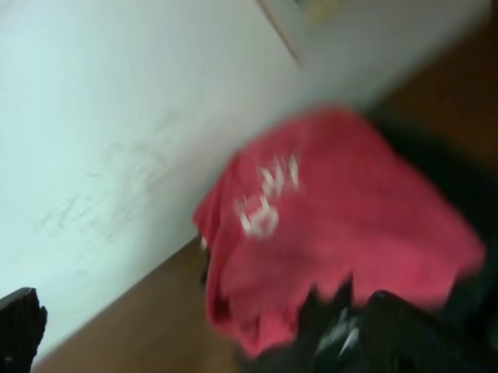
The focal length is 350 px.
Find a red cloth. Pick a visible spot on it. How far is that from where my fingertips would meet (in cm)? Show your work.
Where the fingertips would meet: pixel (201, 307), depth ≈ 9.5 cm
Red cloth: pixel (319, 213), depth ≈ 28.9 cm
Ahead = object depth − fingertip depth = 28.9 − 9.5 = 19.4 cm
Right of the fingertips ≈ 9.9 cm
Down from the fingertips ≈ -0.8 cm
Straight-line distance = √(ahead² + right² + down²) = √(19.4² + 9.9² + (-0.8)²) = 21.8 cm
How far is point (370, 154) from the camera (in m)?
0.309
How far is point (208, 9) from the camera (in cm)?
30.8
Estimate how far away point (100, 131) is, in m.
0.358
